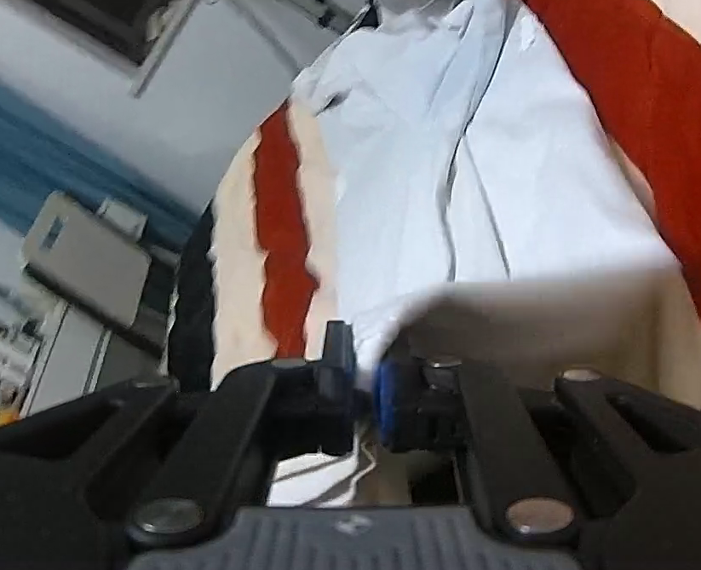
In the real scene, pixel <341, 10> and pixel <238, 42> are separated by 0.41 m, point to point.
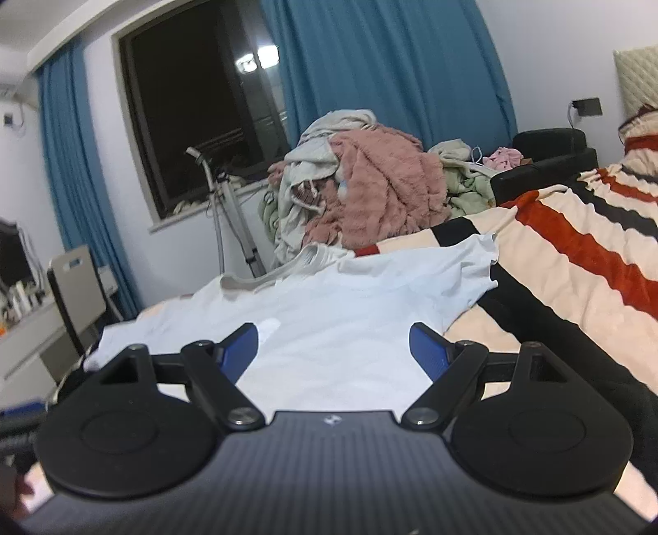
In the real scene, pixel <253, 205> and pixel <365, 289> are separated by 1.23 m, point to point.
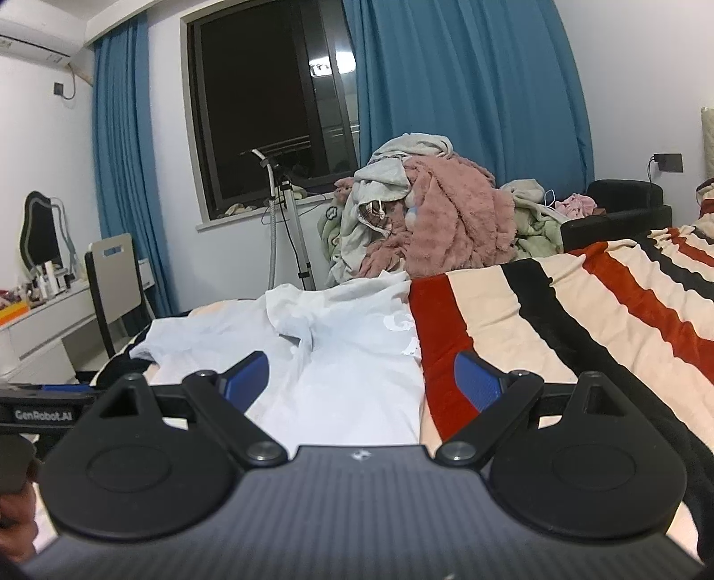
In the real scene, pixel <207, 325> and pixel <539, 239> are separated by 1.21 m, point to point.
